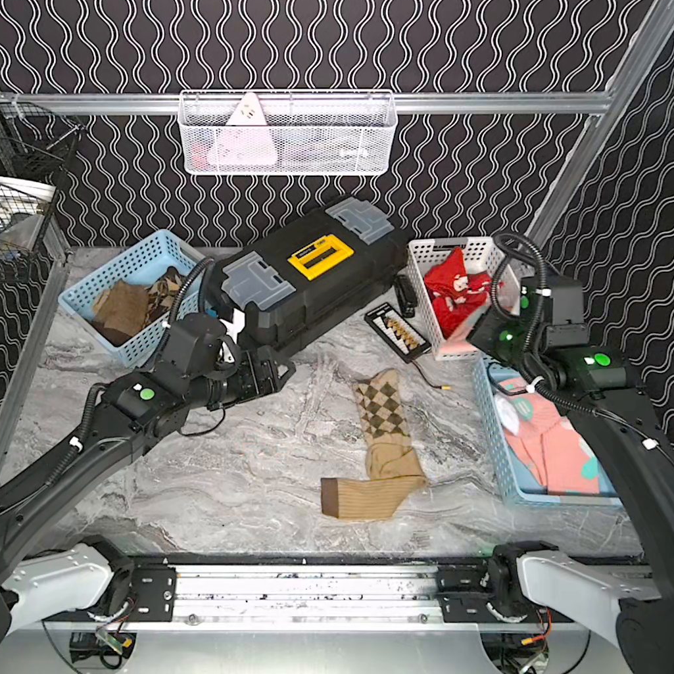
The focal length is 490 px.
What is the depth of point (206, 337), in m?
0.584
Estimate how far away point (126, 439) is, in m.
0.513
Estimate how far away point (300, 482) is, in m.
0.870
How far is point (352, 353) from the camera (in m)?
1.042
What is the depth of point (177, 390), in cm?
59.0
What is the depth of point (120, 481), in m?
0.873
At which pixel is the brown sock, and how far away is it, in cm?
(120, 314), 99.9 cm
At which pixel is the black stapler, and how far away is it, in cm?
(405, 294), 111.0 cm
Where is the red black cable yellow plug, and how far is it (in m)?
(439, 387), 0.985 m
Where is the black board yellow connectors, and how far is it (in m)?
(396, 330), 1.059 m
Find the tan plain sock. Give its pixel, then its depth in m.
(396, 471), 0.876 m
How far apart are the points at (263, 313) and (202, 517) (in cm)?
36.6
